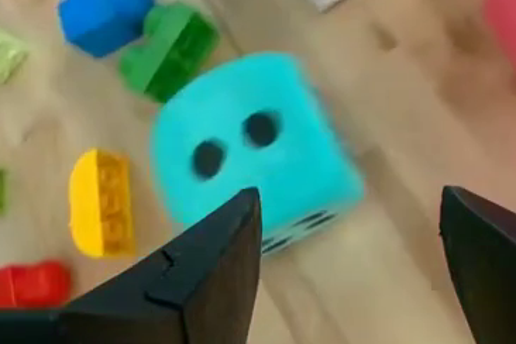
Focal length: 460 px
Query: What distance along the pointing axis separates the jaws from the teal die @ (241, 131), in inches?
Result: 3.8 in
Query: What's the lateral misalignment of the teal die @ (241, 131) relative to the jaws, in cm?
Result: left by 4.4 cm
